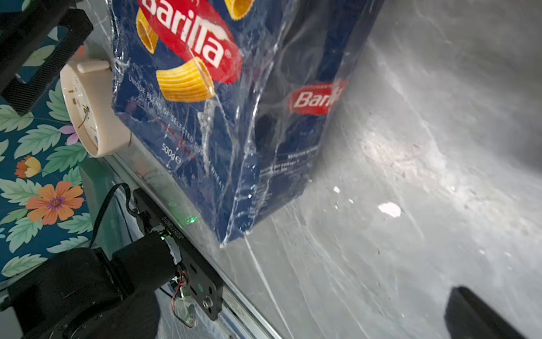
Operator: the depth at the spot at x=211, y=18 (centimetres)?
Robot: 12.4 cm
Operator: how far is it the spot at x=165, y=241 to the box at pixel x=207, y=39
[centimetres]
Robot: 32.2 cm
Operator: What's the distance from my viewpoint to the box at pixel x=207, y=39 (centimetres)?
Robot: 13.0 cm
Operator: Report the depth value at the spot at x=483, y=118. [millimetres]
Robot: 115 mm
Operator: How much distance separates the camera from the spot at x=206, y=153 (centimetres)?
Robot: 17.4 cm
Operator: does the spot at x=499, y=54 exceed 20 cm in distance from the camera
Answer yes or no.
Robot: no
